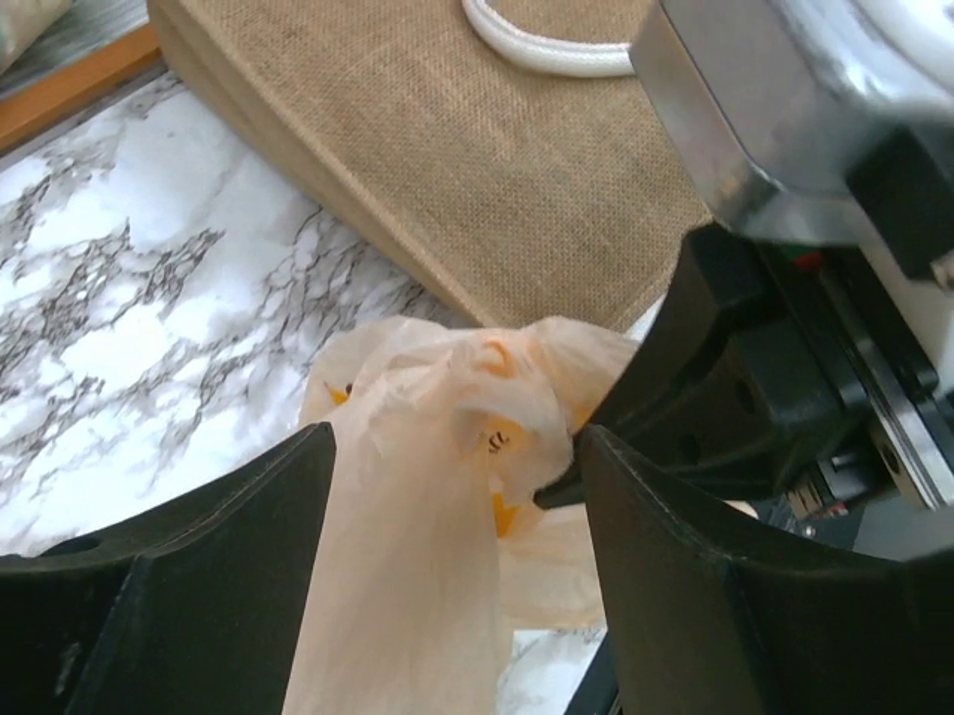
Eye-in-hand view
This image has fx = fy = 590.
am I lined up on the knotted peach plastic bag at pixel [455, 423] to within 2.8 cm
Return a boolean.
false
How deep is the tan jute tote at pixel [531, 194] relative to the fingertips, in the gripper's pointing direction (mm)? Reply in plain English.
Moving straight along its axis, the tool tip reaches the level of the tan jute tote at pixel [531, 194] after 184 mm.
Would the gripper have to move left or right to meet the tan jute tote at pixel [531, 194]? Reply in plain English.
To reach the tan jute tote at pixel [531, 194], the hand has to go right.
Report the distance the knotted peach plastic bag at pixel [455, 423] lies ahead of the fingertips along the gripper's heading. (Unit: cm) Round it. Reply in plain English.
For the fingertips to be even with the knotted peach plastic bag at pixel [455, 423], the arm must advance 3 cm.
